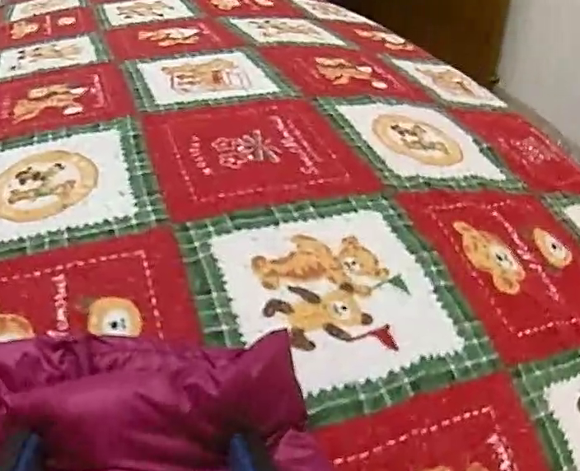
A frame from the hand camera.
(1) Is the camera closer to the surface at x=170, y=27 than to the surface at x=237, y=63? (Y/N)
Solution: N.
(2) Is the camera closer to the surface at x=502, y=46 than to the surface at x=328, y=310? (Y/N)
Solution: N.
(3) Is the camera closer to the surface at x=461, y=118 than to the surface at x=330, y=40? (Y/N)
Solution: Y.
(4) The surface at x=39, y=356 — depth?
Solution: 11.1 centimeters.
